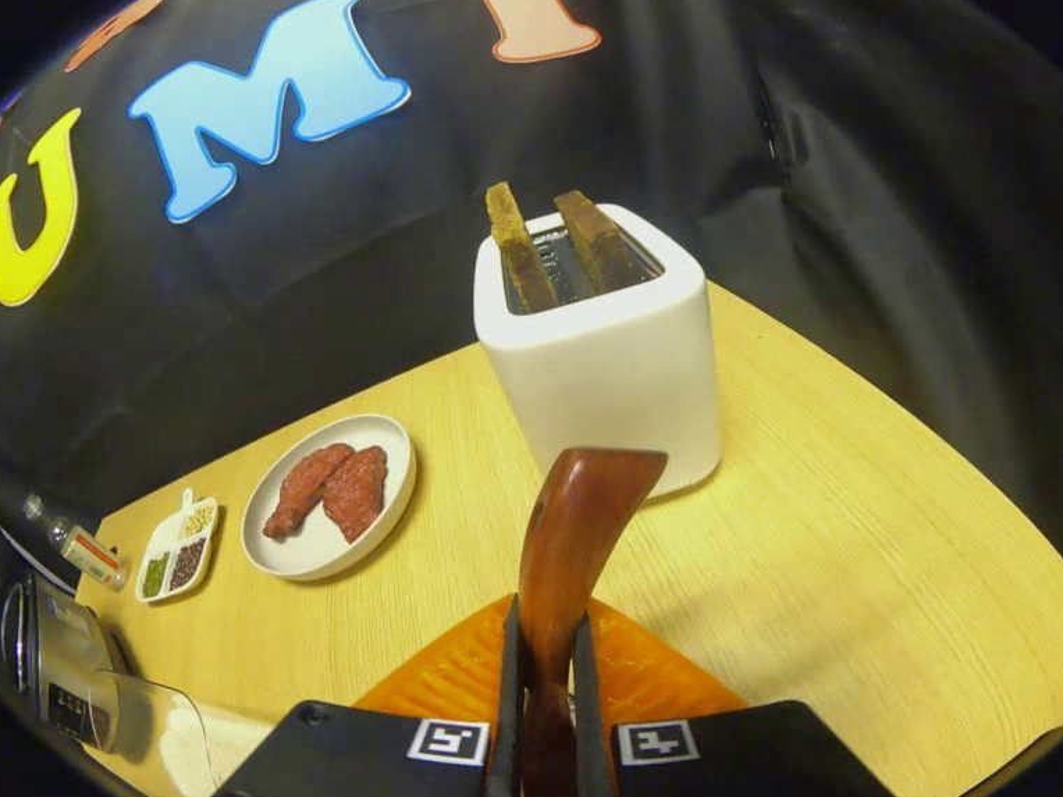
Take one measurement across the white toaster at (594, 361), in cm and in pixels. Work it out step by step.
Actual size ≈ 10.7 cm
Edge pixels: (503, 388), (712, 328)
Apparent size = √((712 - 503)² + (388 - 328)²) = 217 px
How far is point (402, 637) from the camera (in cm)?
25.5
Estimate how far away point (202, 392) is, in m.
0.522
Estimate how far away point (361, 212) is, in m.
0.480
